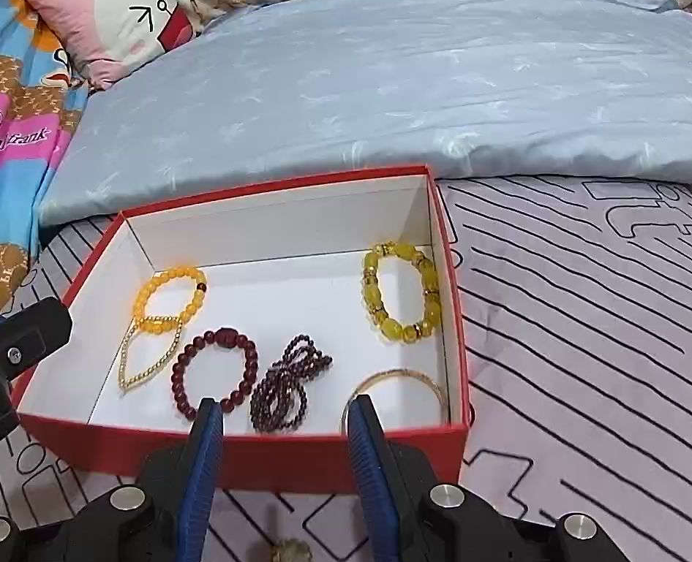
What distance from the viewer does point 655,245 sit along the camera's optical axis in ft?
0.918

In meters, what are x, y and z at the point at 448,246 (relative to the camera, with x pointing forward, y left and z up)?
(0.222, -0.051, 0.017)

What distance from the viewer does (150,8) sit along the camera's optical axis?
80.3 cm

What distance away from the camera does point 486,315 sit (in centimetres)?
26.6

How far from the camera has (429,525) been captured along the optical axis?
73 millimetres

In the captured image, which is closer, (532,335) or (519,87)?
(532,335)

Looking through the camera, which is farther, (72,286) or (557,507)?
(72,286)

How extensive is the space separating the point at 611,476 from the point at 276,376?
0.626 feet

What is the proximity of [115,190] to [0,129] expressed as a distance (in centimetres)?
30.6

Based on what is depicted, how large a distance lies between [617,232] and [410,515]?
30.5cm

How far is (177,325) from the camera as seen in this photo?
0.299 meters

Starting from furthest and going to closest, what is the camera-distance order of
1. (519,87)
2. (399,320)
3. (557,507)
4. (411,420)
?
(519,87), (399,320), (411,420), (557,507)

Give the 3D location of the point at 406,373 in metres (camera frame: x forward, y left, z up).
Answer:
(0.246, -0.034, -0.050)

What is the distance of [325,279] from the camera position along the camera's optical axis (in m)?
0.312

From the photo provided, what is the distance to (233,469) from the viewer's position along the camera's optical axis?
185 millimetres

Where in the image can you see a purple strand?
(290,383)

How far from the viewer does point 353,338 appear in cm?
27.0

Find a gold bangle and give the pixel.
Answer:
(394, 386)

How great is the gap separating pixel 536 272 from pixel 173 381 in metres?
0.243
